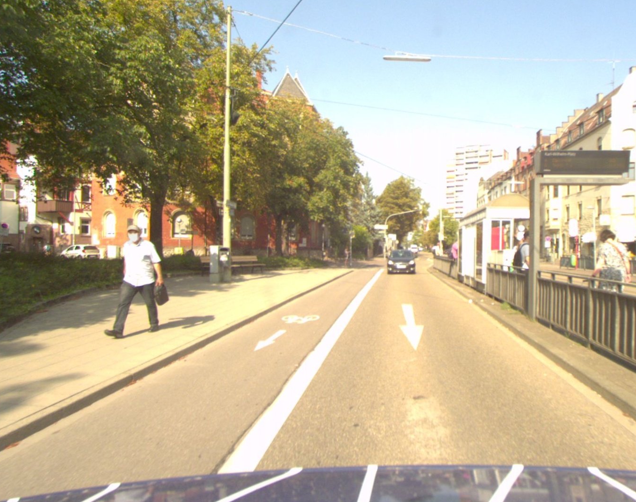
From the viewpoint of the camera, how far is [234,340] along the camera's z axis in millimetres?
8068

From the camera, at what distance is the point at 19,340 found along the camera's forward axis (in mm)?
7197

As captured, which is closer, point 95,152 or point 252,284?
point 95,152

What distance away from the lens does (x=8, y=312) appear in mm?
8112

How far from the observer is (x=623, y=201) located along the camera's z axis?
133 ft

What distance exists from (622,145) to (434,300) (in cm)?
4152

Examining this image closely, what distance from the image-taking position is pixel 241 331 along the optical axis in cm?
864

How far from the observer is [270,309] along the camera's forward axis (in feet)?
36.3

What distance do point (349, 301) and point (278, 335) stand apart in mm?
4700

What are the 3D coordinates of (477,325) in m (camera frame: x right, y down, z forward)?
(3.39, 1.55, 8.63)

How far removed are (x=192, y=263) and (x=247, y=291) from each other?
5.71 meters

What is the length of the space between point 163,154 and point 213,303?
264 inches

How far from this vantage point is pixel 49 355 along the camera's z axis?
21.0ft

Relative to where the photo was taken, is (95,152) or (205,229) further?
(205,229)

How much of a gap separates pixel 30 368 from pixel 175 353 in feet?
5.54

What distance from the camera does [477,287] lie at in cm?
1306

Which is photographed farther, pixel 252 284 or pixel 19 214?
pixel 19 214

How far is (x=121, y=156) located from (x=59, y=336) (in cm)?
623

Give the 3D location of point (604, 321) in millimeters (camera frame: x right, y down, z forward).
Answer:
(3517, 868, 4829)

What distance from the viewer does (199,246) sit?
42206mm

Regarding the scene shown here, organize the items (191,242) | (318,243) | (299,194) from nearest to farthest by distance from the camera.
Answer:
(299,194)
(191,242)
(318,243)

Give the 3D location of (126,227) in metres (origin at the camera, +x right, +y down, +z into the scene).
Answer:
(-17.15, -2.10, 42.31)

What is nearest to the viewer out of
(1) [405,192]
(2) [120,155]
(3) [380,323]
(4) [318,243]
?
(3) [380,323]
